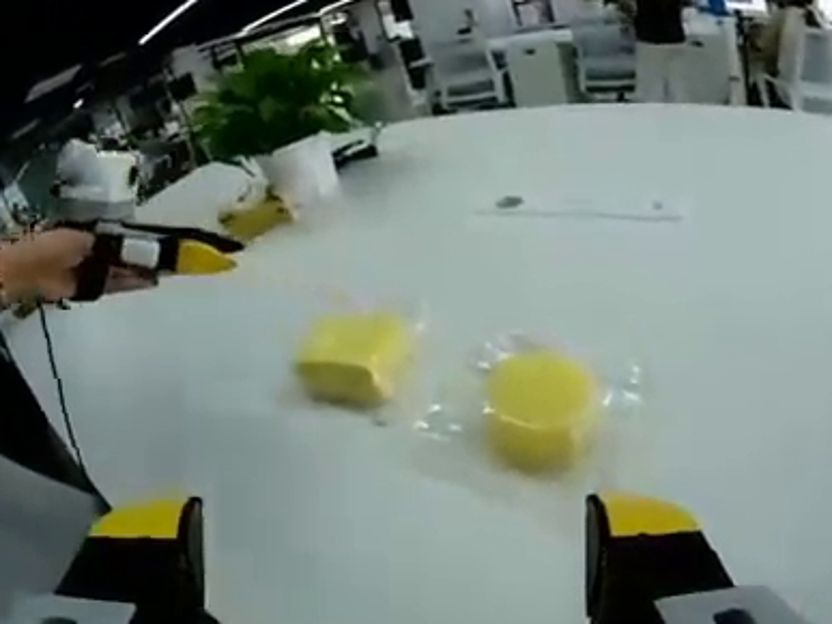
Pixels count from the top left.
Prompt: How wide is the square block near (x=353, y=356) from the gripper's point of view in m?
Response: 0.096

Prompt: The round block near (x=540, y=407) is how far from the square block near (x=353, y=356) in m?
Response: 0.163

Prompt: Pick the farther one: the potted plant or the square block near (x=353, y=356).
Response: potted plant

